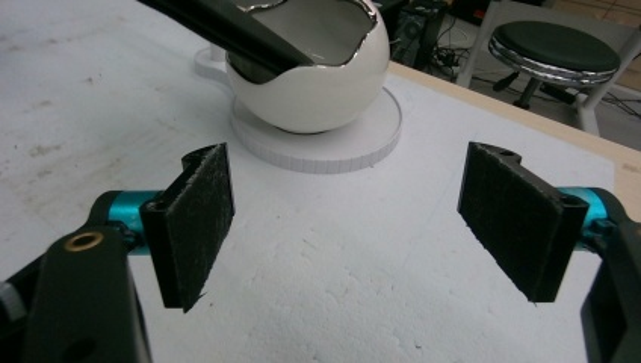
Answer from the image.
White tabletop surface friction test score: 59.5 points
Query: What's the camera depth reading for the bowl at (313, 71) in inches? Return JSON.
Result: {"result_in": 8.5}
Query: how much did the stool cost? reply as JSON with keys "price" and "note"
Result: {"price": null, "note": "can't tell the price from a photo"}
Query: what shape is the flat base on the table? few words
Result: Round, like a disc.
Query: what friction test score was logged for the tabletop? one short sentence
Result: The tabletop's friction test score was 59.5 points.
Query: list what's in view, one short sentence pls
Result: A white bowl-like container with a dark handle-like object in it, a round white base, a stool, some cables and two black gripper fingers on a white tabletop.
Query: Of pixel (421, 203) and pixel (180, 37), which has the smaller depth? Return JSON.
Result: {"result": "pixel (421, 203)"}
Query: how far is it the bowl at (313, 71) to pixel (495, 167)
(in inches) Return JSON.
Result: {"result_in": 5.9}
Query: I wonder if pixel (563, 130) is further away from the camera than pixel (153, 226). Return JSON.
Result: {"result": true}
